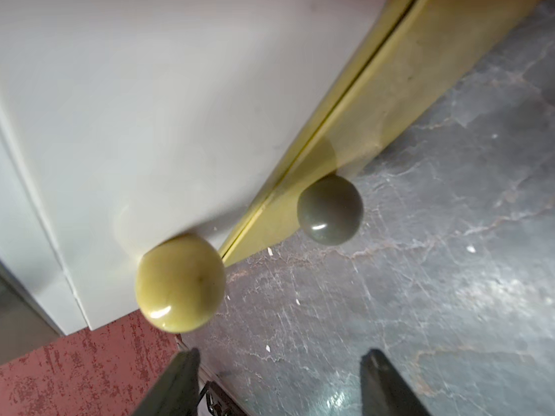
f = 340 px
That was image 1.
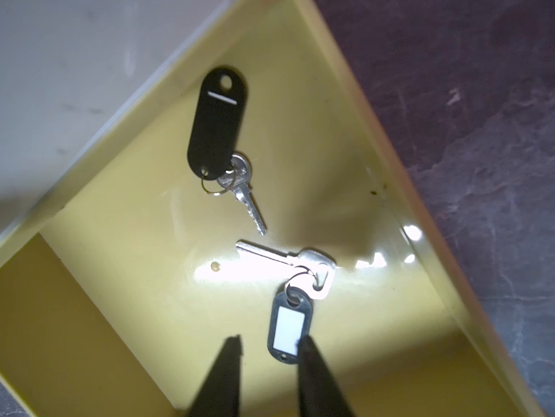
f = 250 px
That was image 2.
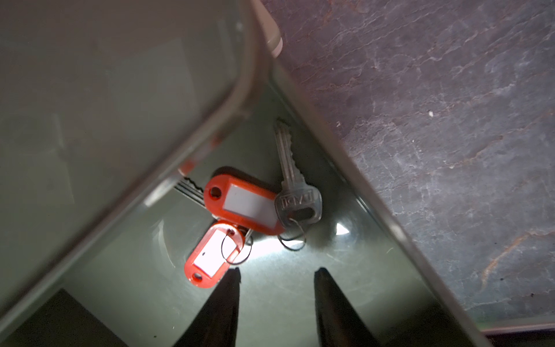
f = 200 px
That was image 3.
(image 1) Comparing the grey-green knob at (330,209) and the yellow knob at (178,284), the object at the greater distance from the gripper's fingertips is the grey-green knob.
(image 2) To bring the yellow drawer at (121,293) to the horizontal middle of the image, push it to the right.
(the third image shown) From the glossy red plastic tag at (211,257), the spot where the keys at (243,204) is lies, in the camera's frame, 20 mm right, 31 mm up and 10 mm back.
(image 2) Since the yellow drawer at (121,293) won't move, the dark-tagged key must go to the left in the image to meet it.
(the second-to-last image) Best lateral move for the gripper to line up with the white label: right.
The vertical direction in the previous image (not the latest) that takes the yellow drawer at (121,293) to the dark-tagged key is up.
